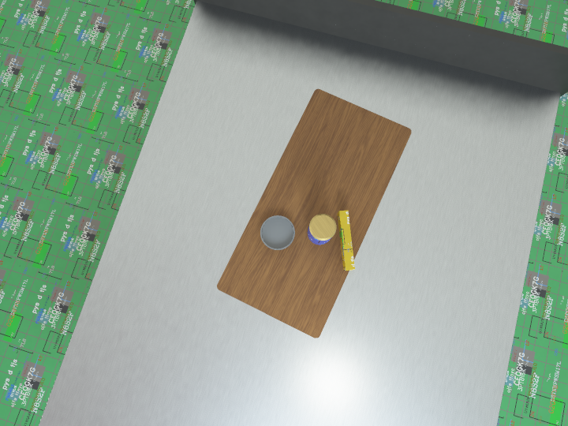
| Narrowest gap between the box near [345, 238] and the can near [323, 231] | 2.1 cm |
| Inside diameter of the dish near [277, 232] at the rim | 8.7 cm |
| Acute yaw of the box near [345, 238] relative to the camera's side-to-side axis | 85 degrees |
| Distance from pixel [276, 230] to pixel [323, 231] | 16.8 cm |
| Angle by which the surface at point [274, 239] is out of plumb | 90 degrees |
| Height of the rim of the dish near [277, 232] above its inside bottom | 1.3 cm |
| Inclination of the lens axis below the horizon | 80 degrees |
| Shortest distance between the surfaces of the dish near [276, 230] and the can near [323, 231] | 3.4 cm |
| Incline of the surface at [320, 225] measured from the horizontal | 0 degrees |
